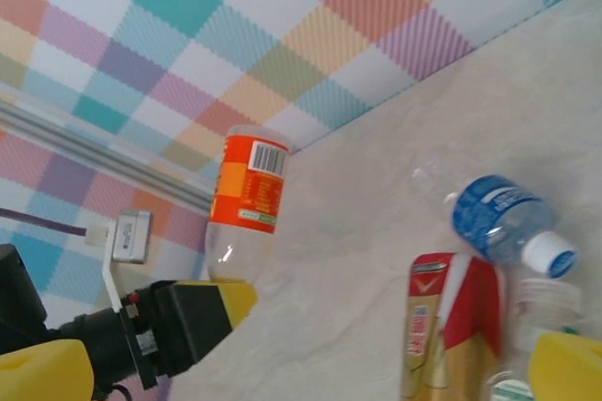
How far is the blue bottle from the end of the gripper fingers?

I estimate 28.5 centimeters.

